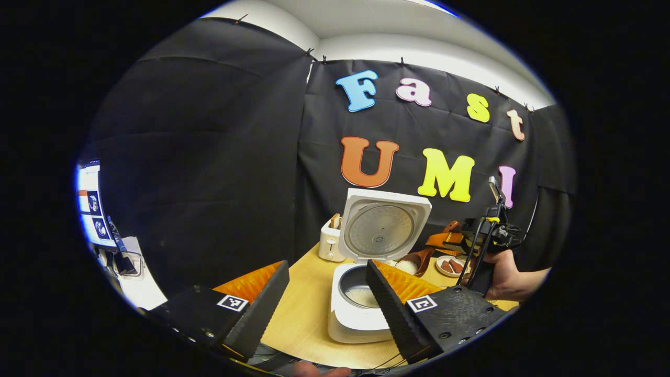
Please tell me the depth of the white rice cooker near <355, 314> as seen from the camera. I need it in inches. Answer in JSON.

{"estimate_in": 9.0}

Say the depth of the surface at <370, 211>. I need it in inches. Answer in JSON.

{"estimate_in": 14.8}

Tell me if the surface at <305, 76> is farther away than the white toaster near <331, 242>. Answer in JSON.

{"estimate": true}

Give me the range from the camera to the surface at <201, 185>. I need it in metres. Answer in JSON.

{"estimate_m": 0.482}

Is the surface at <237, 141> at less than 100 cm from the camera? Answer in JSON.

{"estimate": true}

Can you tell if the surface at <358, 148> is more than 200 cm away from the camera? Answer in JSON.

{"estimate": false}

